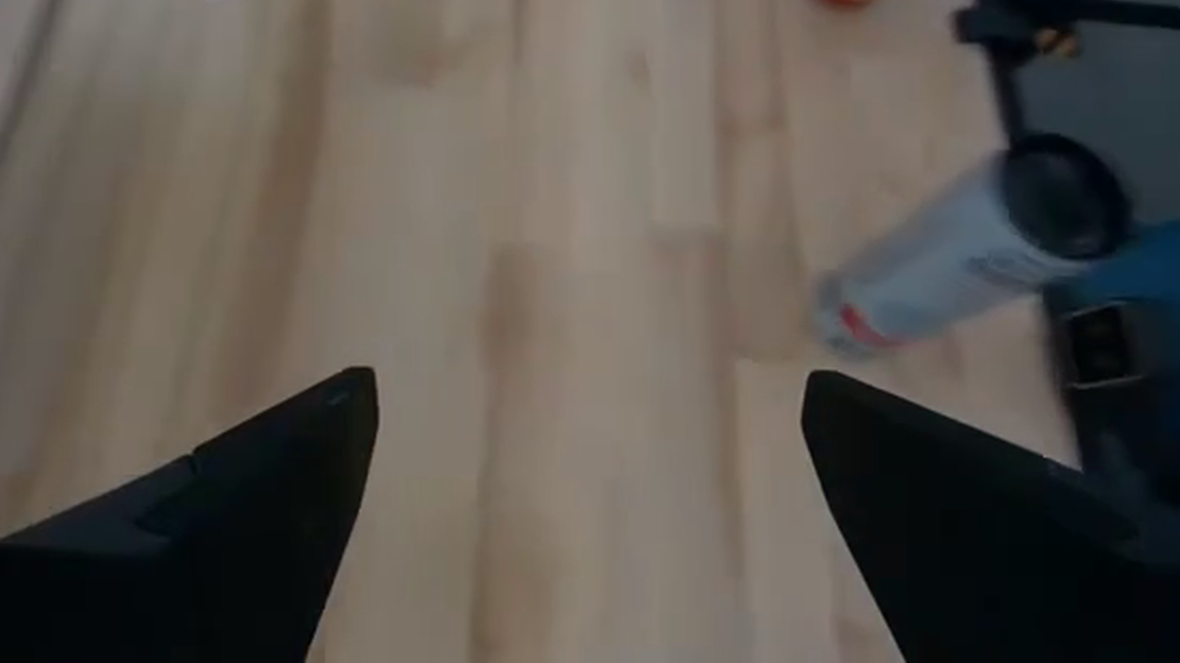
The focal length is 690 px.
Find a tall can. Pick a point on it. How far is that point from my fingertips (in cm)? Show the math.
Where the fingertips would meet: at (598, 406), depth ~ 11.0 cm
Tall can: at (1031, 217), depth ~ 26.3 cm
Ahead = object depth - fingertip depth = 26.3 - 11.0 = 15.3 cm
Right of the fingertips ~ 18.0 cm
Down from the fingertips ~ -4.5 cm
Total distance = sqrt(ahead**2 + right**2 + down**2) = sqrt(15.3**2 + 18.0**2 + (-4.5)**2) = 24.0 cm
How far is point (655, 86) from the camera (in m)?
0.457
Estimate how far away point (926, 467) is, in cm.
7.8
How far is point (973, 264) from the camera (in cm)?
28.2
